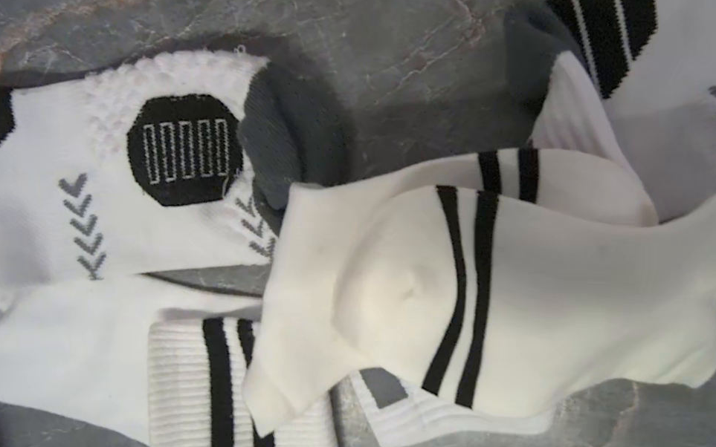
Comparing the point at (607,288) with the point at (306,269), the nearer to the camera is the point at (607,288).
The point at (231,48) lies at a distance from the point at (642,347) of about 19.9 cm.
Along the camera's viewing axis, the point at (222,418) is 23.0 cm out.
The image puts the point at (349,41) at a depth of 21.6 cm.
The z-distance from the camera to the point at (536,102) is 18.4 cm.
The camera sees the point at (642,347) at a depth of 15.8 cm.
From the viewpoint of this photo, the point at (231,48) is 22.8 cm away.
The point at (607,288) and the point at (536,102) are 7.2 cm apart.
